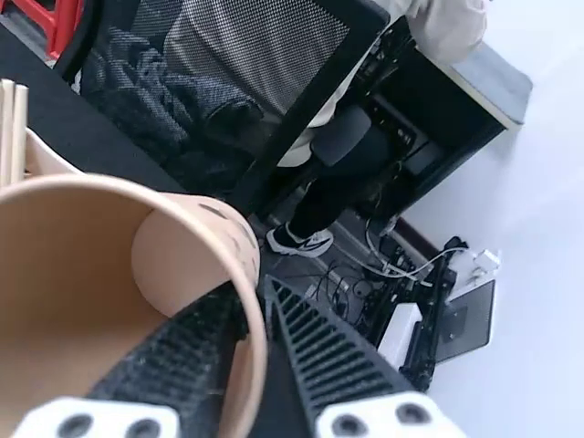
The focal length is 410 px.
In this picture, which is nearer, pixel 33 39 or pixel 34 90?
pixel 34 90

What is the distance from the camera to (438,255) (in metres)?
1.327

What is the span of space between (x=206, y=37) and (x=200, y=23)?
2.1 centimetres

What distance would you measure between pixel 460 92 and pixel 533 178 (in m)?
0.350

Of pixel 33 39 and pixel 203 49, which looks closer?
pixel 203 49

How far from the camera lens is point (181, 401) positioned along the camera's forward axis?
0.270ft

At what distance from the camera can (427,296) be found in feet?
3.820

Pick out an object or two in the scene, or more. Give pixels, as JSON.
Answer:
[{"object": "held cup", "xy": [90, 265]}]

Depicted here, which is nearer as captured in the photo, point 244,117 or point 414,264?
point 244,117

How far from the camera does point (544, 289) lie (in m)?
0.943

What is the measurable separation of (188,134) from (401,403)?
65.3 centimetres

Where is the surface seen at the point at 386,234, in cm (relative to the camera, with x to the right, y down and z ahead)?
(33.8, 7.1, 141.4)

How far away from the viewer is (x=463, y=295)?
1.101 meters

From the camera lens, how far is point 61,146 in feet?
1.312

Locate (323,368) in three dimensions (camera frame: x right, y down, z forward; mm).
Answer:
(8, 34, 92)

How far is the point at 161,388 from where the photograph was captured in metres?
0.085

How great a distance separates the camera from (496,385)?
2.763 feet

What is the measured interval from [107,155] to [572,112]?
125.2cm
